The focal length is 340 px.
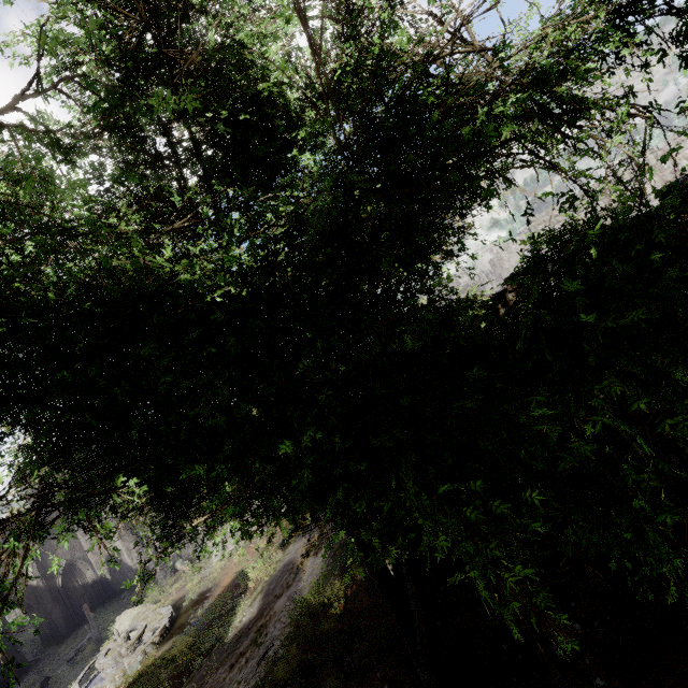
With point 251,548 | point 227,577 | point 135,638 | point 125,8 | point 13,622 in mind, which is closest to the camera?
point 13,622

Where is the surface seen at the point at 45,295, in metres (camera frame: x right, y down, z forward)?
(-2.34, -0.38, 2.70)

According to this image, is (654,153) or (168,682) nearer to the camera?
(168,682)

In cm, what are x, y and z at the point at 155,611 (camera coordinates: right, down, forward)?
(-944, 1337, 1722)

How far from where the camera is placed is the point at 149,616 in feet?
56.1

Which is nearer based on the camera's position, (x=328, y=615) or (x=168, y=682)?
(x=328, y=615)

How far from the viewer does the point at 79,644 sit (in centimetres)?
2172

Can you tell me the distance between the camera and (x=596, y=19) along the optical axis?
7.36 ft

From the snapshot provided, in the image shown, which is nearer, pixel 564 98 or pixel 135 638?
pixel 564 98

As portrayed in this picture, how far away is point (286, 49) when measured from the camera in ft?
15.0

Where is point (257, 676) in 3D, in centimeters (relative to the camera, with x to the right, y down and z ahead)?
(-253, 972, 1005)

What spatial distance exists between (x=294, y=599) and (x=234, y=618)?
120 inches

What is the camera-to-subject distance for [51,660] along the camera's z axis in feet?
72.5

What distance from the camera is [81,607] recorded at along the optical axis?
1085 inches

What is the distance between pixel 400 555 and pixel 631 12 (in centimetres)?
700

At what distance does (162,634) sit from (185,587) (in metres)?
4.45

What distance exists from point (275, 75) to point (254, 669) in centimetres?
1433

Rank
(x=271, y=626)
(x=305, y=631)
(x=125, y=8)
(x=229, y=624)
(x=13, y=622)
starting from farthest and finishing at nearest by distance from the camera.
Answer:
(x=229, y=624), (x=271, y=626), (x=305, y=631), (x=125, y=8), (x=13, y=622)

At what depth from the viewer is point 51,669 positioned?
2027 cm

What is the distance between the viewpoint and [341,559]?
13477mm

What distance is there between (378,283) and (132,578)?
35.2 meters

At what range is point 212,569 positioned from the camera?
19.5 meters

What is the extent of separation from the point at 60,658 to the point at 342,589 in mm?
22916
